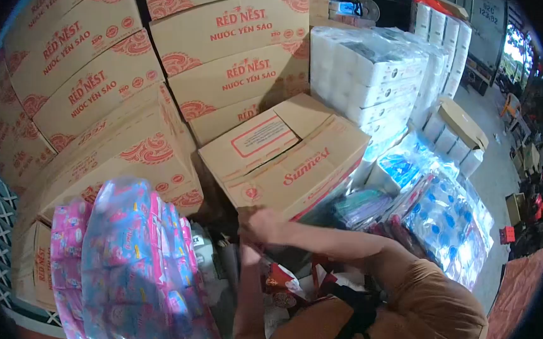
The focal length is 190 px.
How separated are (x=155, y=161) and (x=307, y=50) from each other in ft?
2.349

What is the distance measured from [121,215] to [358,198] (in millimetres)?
839

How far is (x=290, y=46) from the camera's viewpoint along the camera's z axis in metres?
0.658

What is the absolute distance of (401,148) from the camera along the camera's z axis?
2.609ft

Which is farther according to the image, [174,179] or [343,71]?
[343,71]

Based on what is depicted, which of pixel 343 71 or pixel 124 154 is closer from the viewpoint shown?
pixel 124 154

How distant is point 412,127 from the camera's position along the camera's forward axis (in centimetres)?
90.4

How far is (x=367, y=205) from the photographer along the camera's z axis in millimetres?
741

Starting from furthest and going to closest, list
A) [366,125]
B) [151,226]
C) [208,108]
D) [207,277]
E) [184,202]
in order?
[208,108] > [366,125] > [184,202] > [207,277] > [151,226]

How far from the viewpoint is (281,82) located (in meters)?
0.772

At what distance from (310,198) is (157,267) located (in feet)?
1.366

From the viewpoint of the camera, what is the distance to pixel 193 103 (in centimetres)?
68.0

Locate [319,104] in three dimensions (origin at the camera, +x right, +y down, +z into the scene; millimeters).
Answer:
(188, -248, 701)

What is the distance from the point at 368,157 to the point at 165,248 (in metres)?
0.850

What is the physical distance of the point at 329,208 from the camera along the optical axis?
77.4cm

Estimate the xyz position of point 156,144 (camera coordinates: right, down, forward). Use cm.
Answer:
(-27.1, -5.8, 39.6)

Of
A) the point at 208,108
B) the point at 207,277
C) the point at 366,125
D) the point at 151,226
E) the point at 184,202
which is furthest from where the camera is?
the point at 208,108

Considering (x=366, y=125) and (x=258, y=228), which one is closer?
(x=258, y=228)

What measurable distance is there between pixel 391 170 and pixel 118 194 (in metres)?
0.962

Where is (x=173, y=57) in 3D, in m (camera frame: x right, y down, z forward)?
(-0.326, -0.379, 0.509)

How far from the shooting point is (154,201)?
0.406 meters

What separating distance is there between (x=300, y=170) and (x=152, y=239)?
0.425 metres

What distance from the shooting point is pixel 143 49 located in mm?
426
